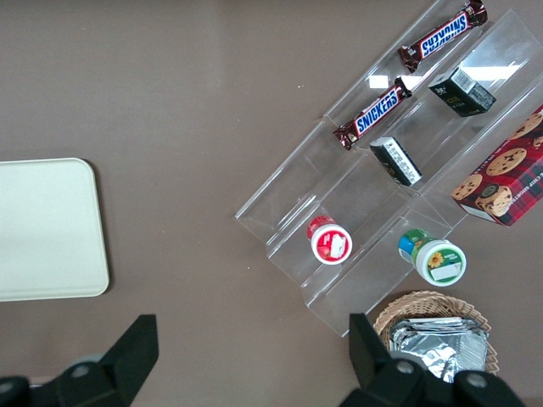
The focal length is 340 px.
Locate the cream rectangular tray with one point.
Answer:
(47, 229)

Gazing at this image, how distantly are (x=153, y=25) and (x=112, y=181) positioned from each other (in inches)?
10.86

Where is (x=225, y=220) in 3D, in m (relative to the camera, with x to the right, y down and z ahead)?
(-0.094, 0.036, 0.614)

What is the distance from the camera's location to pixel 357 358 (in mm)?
125

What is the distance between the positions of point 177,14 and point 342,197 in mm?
414

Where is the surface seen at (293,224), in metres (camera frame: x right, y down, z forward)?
(0.030, 0.041, 0.597)

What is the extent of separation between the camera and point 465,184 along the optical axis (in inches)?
18.48

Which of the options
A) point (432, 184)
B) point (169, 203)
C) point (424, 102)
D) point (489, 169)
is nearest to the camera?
point (489, 169)

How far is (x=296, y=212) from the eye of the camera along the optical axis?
603mm

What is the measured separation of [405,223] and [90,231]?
548mm

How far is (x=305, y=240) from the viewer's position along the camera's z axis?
23.18 inches

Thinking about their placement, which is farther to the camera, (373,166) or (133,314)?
(133,314)

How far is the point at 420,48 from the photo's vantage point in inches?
19.16

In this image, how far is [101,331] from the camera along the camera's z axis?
65.7 centimetres

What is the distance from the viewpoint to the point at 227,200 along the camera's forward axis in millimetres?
609

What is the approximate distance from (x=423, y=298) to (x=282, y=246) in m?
0.27

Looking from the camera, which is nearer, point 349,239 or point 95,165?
point 349,239

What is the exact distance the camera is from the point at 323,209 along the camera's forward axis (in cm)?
60.0
